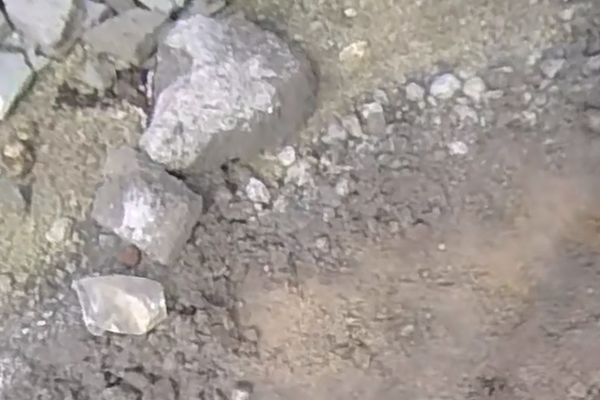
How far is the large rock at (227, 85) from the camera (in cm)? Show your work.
Opposite edges: (151, 92), (316, 92)
True size ≈ 20.0 cm
Size in pixels = 316 − 151 = 165 px
Focal length ≈ 670 px
Distance from the camera = focal length × true size ÷ size in pixels = 670 × 20.0 ÷ 165 = 81.2 cm
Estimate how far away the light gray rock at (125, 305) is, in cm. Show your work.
Opposite edges: (80, 305), (166, 304)
True size ≈ 9.5 cm
Size in pixels = √((166 − 80)² + (305 − 304)²) = 86 px
Distance from the camera = focal length × true size ÷ size in pixels = 670 × 9.5 ÷ 86 = 74.0 cm
